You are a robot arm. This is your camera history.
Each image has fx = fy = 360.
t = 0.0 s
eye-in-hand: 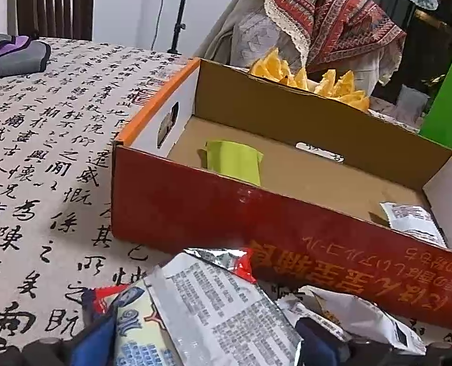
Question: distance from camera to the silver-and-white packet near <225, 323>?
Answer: ~5.2 inches

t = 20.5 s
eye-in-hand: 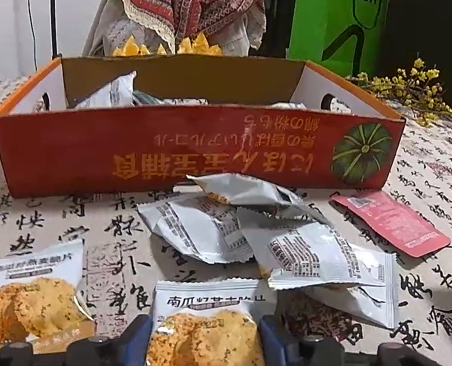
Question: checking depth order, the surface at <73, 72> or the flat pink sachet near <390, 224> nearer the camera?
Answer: The flat pink sachet near <390, 224>

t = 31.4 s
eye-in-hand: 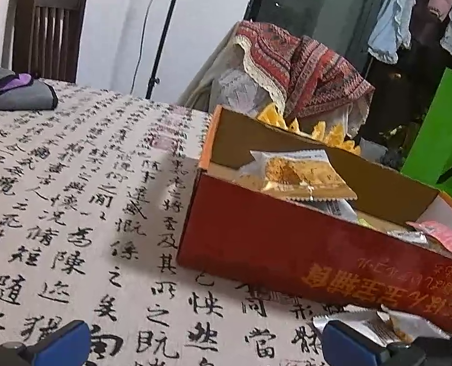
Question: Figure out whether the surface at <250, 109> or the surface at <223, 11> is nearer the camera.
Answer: The surface at <250, 109>

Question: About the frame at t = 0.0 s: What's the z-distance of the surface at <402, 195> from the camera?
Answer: ~15.7 inches

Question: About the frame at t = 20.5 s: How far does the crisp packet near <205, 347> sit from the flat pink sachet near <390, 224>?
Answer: ~7.3 inches

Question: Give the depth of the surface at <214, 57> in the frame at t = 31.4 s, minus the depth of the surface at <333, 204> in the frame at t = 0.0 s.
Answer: 36.0 inches

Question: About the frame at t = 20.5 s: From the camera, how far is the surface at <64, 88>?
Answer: ~16.6 inches

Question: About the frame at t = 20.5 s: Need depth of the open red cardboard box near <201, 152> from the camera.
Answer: ~10.4 inches

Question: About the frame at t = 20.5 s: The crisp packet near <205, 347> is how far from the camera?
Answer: ~5.1 inches

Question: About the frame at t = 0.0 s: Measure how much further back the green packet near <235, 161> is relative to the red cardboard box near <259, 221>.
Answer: ~4.2 inches

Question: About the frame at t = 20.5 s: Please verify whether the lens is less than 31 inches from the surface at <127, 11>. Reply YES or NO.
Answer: NO

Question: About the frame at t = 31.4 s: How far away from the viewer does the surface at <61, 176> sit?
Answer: ~12.1 inches

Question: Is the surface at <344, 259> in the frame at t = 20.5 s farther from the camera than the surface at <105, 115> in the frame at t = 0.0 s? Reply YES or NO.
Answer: NO

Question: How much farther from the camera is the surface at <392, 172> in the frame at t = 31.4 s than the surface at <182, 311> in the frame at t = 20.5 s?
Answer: 11.3 inches

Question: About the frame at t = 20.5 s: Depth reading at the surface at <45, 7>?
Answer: ~56.6 inches

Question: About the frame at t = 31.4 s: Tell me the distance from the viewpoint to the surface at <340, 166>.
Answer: ~17.3 inches

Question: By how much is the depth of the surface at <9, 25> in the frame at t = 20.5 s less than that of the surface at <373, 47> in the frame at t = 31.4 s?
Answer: 37.7 inches

